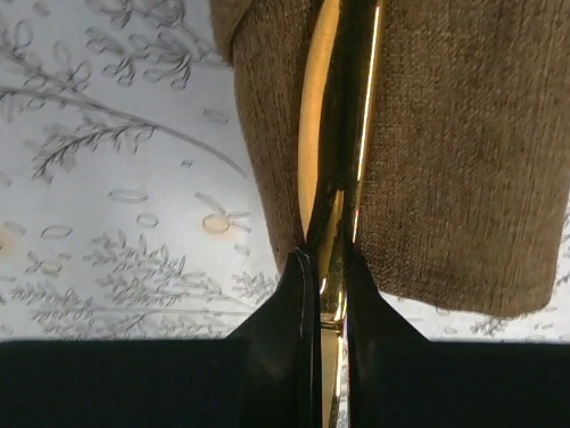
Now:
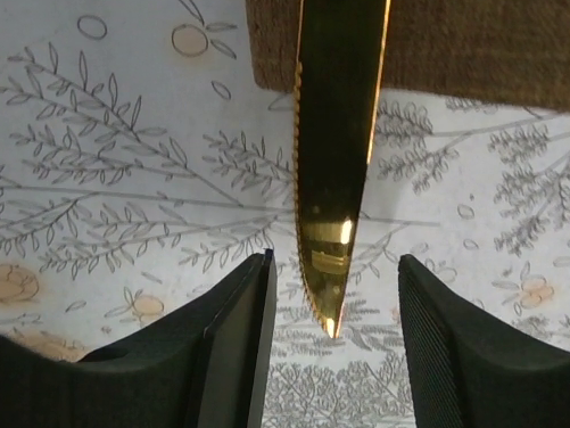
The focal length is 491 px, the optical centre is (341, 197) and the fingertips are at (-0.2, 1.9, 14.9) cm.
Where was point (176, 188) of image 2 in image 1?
[216, 305]
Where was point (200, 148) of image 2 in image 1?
[230, 282]
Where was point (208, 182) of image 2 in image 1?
[239, 301]
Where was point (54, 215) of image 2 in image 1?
[128, 324]
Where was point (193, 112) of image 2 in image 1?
[223, 262]
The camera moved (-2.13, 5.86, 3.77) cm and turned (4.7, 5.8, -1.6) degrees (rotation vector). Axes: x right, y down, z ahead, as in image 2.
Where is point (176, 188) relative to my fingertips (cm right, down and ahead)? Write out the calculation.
In image 1: (216, 305)
Lens distortion: small
Corrected for the turn = (216, 305) rotated by (-4.7, -5.8, 1.6) degrees = (154, 348)
Shift in y = 348 - 188 = 160 px
Pixels from centre = 348 - 197 = 151 px
Depth = (focal length × move down - pixels from centre × move ahead) / shift = (491 × 5.86 - 151 × 3.77) / 160 = (2877.26 - 569.27) / 160 = 2307.99 / 160 = 14.4 cm
Right of the camera = (x - centre x) × depth / focal length = (176 - 341) × 14.4 / 491 = -4.8 cm
Down from the camera = (y - centre y) × depth / focal length = (188 - 197) × 14.4 / 491 = -0.3 cm
Offset = (right, down, depth) - fingertips = (-4.8, -0.3, 14.4) - (-0.2, 1.9, 14.9) = (-4.6, -2.2, -0.5) cm
Between the fingers? maybe
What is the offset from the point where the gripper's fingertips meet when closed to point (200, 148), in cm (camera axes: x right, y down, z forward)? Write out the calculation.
In image 1: (230, 282)
Lens distortion: small
Corrected for the turn = (230, 282) rotated by (-4.7, -5.8, 1.6) degrees = (171, 323)
Shift in y = 323 - 148 = 175 px
Pixels from centre = 323 - 197 = 126 px
Depth = (focal length × move down - pixels from centre × move ahead) / shift = (491 × 5.86 - 126 × 3.77) / 175 = (2877.26 - 475.02) / 175 = 2402.24 / 175 = 13.7 cm
Right of the camera = (x - centre x) × depth / focal length = (200 - 341) × 13.7 / 491 = -3.9 cm
Down from the camera = (y - centre y) × depth / focal length = (148 - 197) × 13.7 / 491 = -1.4 cm
Offset = (right, down, depth) - fingertips = (-3.9, -1.4, 13.7) - (-0.2, 1.9, 14.9) = (-3.7, -3.3, -1.2) cm
Between the fingers? no
